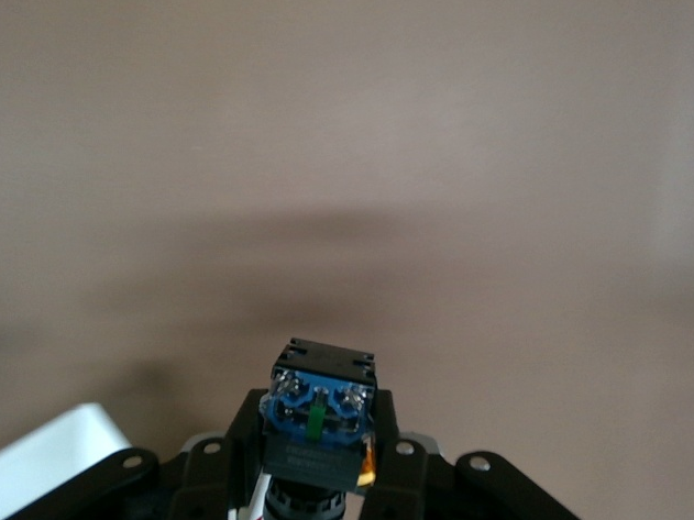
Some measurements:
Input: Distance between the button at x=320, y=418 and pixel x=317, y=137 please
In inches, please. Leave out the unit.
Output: 12.0
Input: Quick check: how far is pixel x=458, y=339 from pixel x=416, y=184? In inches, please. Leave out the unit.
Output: 6.4
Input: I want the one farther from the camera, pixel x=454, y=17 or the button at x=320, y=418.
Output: pixel x=454, y=17
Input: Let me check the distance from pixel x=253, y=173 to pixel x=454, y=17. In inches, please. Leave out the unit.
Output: 9.0
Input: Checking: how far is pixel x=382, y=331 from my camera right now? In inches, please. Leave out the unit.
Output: 17.0
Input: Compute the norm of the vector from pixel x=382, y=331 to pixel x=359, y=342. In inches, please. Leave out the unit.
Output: 1.0
